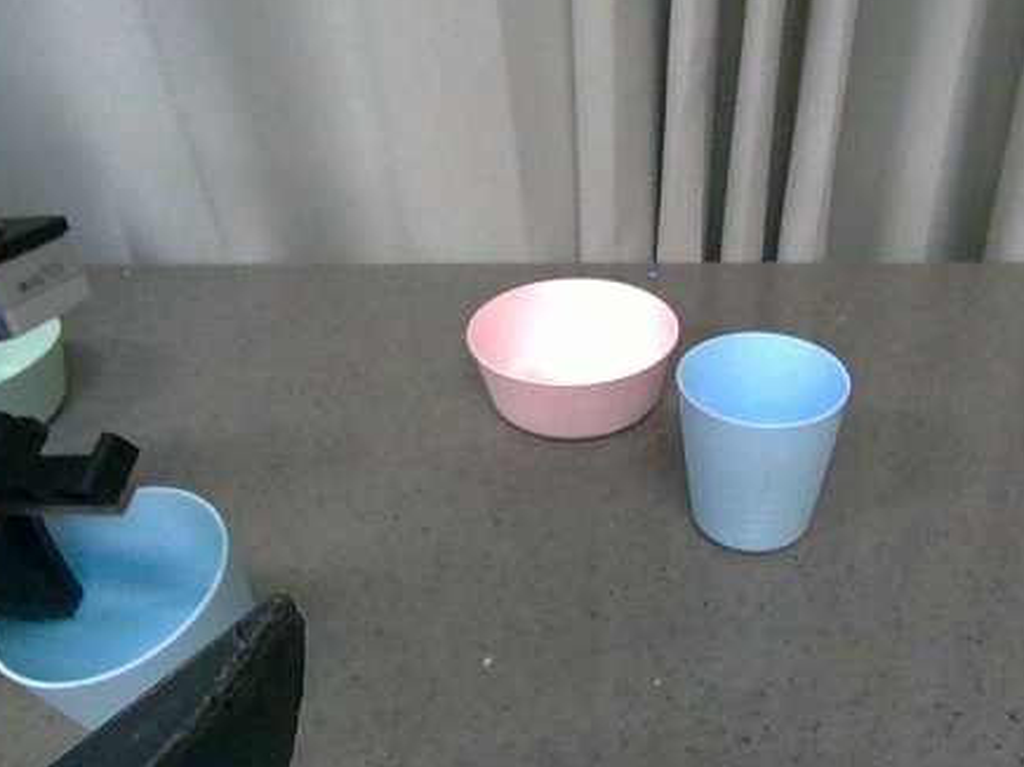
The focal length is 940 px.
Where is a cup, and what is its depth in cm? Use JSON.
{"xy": [763, 396], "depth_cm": 46.0}
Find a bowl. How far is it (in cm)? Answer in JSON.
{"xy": [570, 349], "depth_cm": 59.1}
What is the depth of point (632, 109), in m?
0.646
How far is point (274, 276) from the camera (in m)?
0.716
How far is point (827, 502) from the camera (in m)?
0.477
